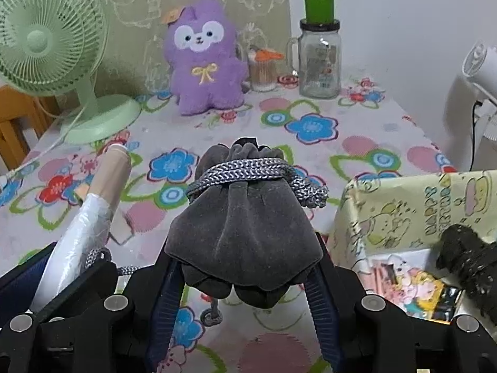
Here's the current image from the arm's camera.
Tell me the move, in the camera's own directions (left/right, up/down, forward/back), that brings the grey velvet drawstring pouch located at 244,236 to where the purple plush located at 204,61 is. Left by 0.068 metres, up by 0.192 metres, forward by 0.450 metres
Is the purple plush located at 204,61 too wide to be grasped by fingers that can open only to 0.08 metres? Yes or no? Yes
